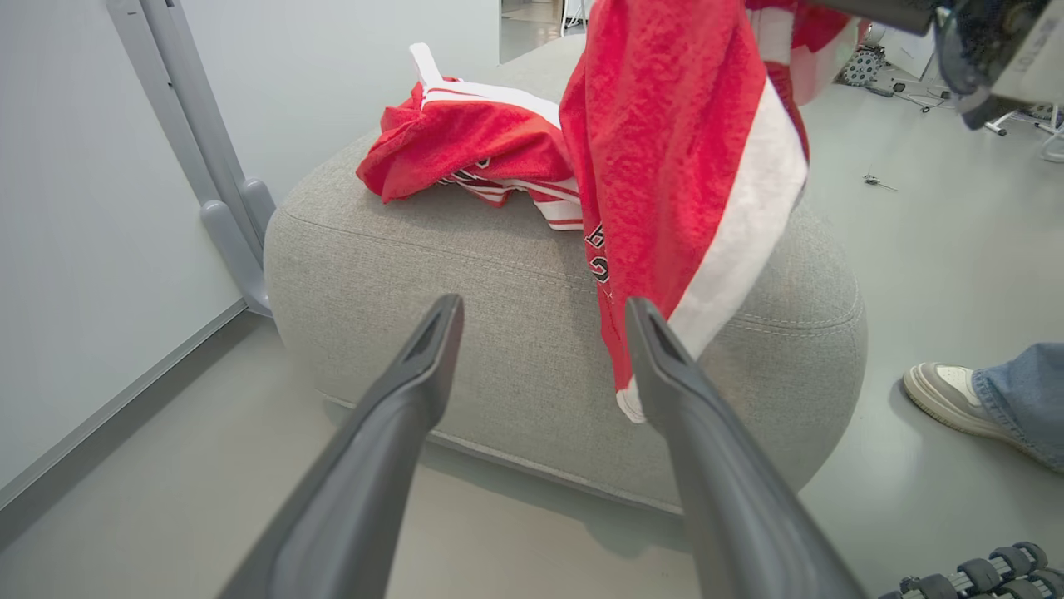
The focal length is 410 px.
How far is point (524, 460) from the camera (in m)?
0.40
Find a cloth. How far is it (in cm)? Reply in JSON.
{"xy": [682, 121], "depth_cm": 18.0}
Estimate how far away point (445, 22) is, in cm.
93.7
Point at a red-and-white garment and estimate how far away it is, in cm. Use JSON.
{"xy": [470, 136], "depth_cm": 29.3}
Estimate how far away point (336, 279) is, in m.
0.34
